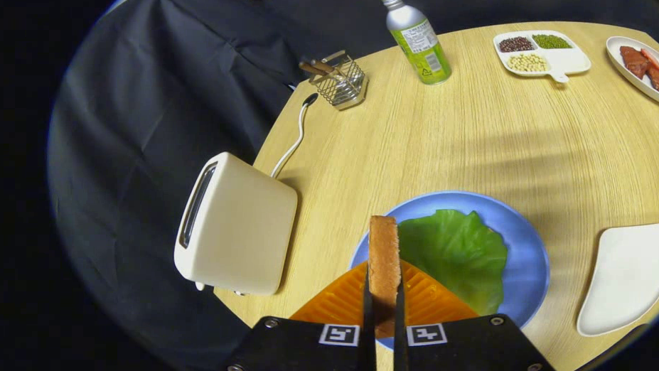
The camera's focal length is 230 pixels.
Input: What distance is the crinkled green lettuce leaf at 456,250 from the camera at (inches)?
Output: 7.4 in or so.
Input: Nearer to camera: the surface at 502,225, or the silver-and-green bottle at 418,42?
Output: Going with the surface at 502,225.
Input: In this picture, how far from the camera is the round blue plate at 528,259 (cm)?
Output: Maybe 14.0 cm.
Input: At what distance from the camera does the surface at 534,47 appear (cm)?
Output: That's 20.2 cm.
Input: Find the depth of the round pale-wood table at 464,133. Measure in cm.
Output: Depth: 26.5 cm.
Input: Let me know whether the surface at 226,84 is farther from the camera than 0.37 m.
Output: Yes
